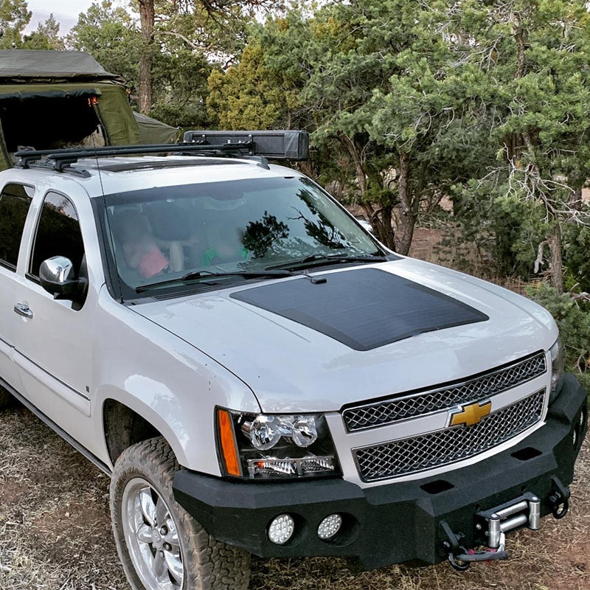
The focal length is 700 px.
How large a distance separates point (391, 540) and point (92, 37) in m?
22.6

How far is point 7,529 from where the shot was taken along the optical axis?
388 cm

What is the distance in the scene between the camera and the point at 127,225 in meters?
3.62

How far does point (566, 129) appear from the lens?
625 cm

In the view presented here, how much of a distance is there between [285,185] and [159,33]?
608 inches

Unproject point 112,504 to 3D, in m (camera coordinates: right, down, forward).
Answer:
(-0.83, 0.95, 3.18)

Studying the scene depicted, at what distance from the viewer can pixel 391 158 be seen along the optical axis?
35.7ft

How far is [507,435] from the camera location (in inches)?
117

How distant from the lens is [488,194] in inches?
316

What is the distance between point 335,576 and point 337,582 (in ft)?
0.18

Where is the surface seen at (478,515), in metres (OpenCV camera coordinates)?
(0.69, 0.83, 2.63)

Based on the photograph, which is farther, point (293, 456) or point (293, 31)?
point (293, 31)

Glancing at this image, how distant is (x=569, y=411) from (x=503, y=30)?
177 inches

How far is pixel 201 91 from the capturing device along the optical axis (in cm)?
1764

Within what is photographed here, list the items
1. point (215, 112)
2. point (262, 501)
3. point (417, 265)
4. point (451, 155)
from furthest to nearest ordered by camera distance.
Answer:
1. point (215, 112)
2. point (451, 155)
3. point (417, 265)
4. point (262, 501)

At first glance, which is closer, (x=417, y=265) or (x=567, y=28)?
(x=417, y=265)

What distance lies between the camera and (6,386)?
15.4ft

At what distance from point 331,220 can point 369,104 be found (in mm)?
5831

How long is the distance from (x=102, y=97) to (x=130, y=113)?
54 cm

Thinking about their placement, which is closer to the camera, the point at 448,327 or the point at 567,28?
the point at 448,327

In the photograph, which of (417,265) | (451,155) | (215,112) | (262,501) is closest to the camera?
(262,501)

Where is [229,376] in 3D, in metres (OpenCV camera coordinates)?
(-0.24, 0.30, 2.58)

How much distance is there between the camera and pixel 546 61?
6281 millimetres
